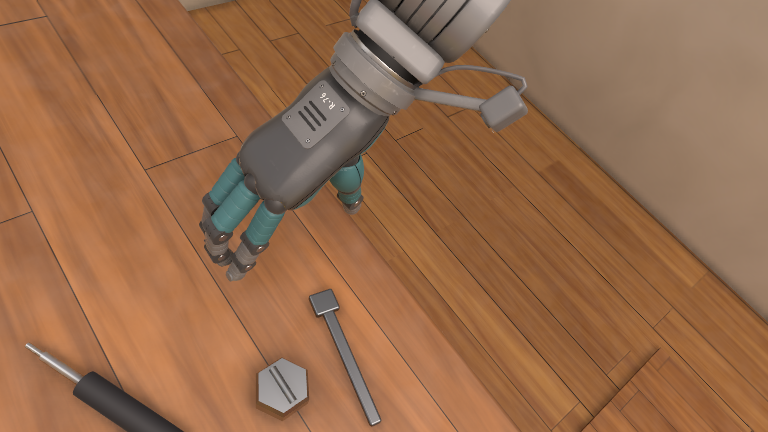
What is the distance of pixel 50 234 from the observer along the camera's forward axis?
57.8cm

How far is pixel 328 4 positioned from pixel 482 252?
1.279m

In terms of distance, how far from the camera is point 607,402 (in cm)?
142.0

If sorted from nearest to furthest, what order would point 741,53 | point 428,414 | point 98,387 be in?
point 98,387, point 428,414, point 741,53

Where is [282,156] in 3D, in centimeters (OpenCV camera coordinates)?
(-6.8, -4.0, 34.1)

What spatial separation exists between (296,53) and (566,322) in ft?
4.459

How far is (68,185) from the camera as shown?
617 millimetres

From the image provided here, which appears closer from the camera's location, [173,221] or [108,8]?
[173,221]

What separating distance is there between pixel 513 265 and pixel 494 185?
31.8 centimetres

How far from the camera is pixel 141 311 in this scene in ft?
1.811

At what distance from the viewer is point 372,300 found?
2.030 ft

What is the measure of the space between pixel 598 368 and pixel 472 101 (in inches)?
54.13

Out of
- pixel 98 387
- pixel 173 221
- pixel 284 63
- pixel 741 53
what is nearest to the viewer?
pixel 98 387

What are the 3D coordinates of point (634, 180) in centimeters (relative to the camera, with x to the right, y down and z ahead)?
(92.4, -13.1, 187.7)

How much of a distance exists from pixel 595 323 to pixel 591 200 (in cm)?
49.6

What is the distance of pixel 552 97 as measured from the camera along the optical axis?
200.6 cm

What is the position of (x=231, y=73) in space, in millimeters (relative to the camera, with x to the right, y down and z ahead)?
(-234, -219, 781)

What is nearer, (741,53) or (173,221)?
(173,221)

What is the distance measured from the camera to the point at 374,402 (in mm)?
552

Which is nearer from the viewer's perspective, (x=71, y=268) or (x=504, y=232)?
(x=71, y=268)

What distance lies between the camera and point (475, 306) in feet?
4.921

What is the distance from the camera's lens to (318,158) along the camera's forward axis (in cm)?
33.9

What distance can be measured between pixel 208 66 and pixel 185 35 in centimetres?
7.8
